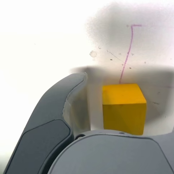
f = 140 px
The yellow cube at 123,112 lies at roughly 130 millimetres from the camera.
Seen from the camera, the point at 43,100 lies at a depth of 89 millimetres.
From the lens, the point at 79,29 is about 140 millimetres away.
From the viewpoint of this photo, the point at 35,24 is 140 millimetres away.
From the camera's viewpoint, the closer of the point at 137,148 and the point at 35,54 is the point at 137,148.
As the crow flies, the point at 96,120 to the yellow cube at 123,112 is 68 millimetres.
